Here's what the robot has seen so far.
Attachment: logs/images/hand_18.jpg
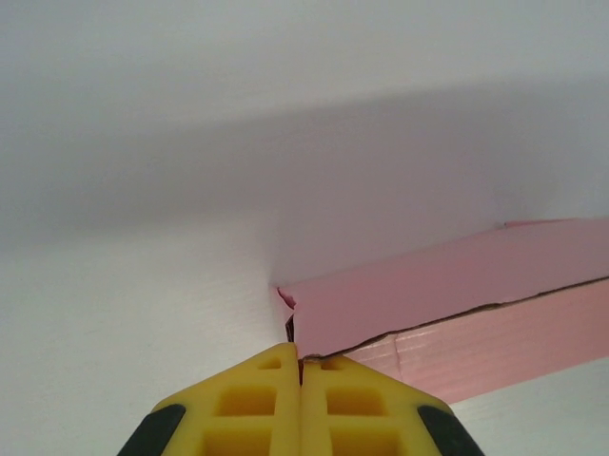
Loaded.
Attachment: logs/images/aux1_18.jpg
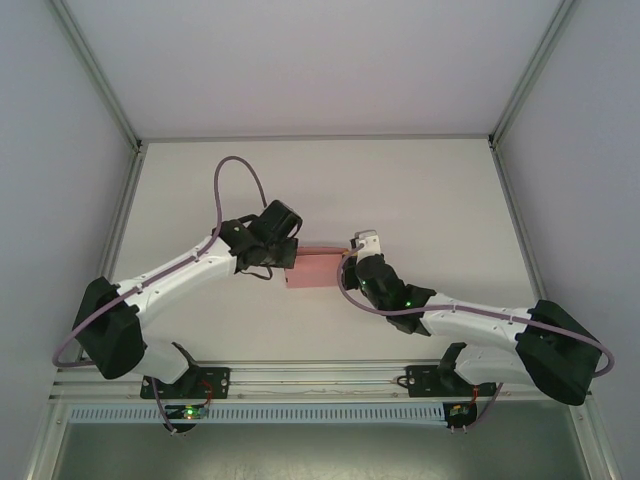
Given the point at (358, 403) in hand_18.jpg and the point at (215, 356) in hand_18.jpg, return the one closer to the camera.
the point at (358, 403) in hand_18.jpg
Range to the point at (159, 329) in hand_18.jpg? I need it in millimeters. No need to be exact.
208 millimeters
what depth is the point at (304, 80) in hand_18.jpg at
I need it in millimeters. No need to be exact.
220 millimeters
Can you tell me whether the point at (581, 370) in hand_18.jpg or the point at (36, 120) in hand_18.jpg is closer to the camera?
the point at (36, 120) in hand_18.jpg
